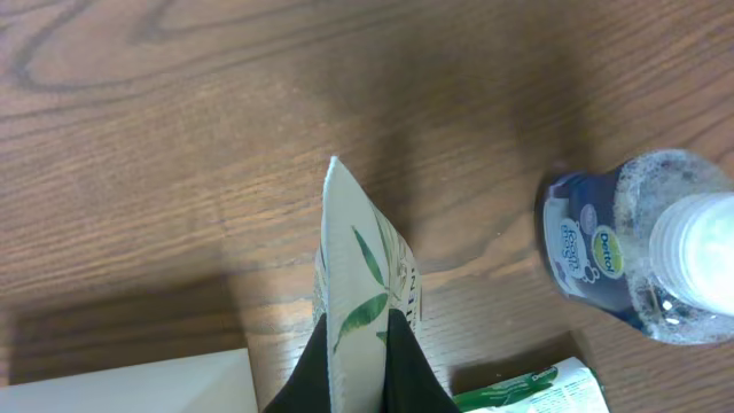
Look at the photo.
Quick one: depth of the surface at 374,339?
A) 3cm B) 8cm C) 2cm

B

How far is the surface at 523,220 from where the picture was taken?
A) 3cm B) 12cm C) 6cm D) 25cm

D

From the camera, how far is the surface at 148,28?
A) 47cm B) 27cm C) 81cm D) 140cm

B

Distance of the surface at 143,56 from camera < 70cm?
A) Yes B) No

A

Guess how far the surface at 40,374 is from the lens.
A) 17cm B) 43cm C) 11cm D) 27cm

D

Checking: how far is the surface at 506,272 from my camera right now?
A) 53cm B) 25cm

B

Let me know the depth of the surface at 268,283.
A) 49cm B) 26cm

B

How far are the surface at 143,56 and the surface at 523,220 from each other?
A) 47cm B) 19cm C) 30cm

C

